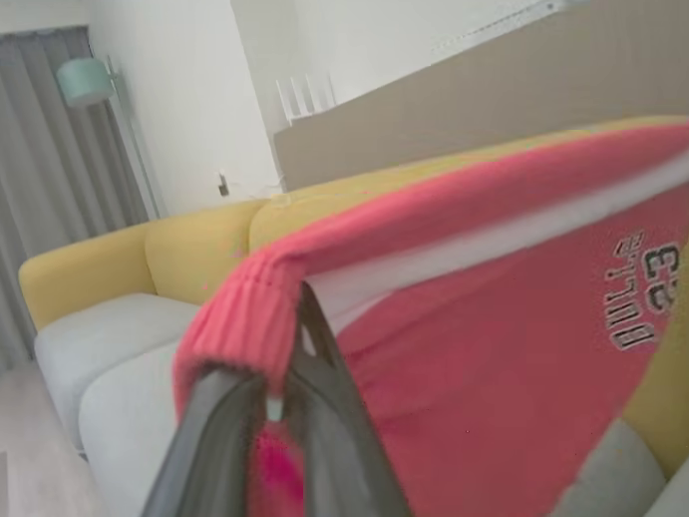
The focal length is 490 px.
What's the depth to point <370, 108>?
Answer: 133.0 centimeters.
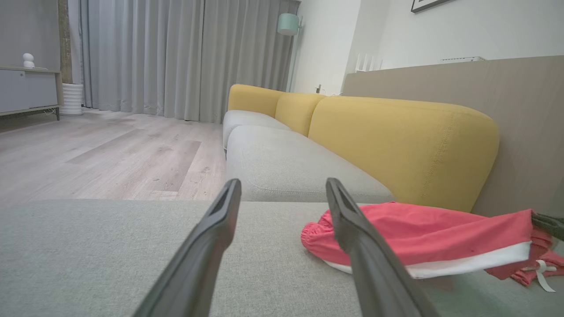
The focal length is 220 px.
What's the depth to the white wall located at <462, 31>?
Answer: 116.6 centimeters.
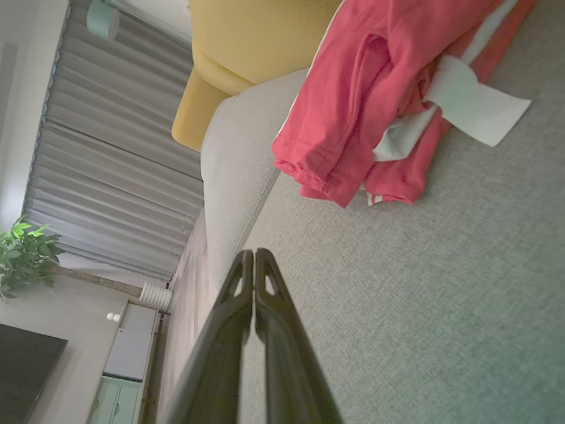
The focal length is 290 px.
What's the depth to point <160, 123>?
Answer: 332.0 centimeters.
